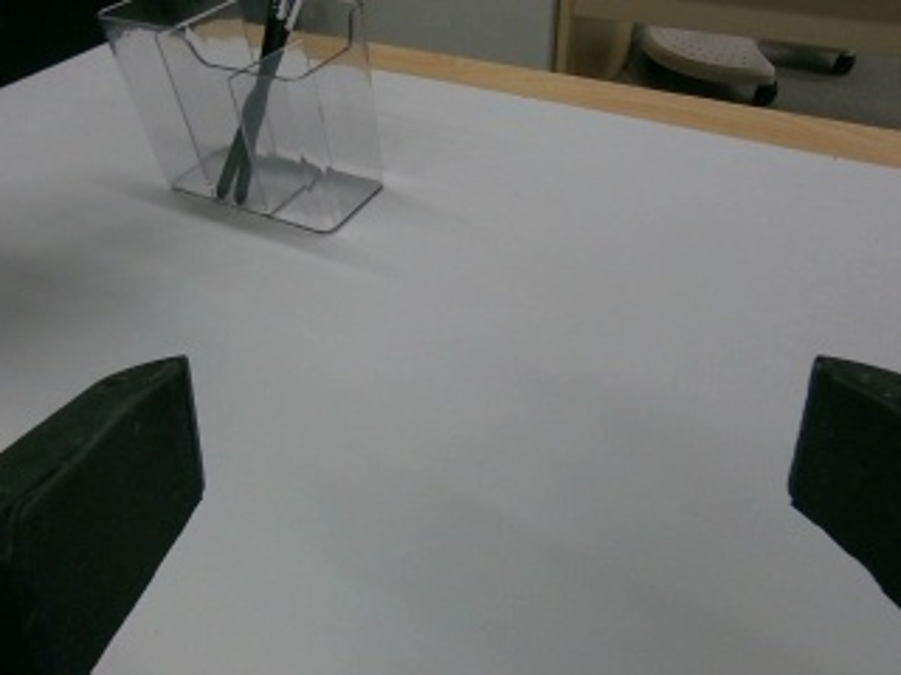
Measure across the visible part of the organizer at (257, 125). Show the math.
Physical span ~ 13.3 cm
Edges: (139, 115), (373, 115)
Span in the image = 373 - 139 = 234 px
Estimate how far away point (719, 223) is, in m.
0.32
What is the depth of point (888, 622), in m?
0.18
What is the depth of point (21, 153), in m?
0.42
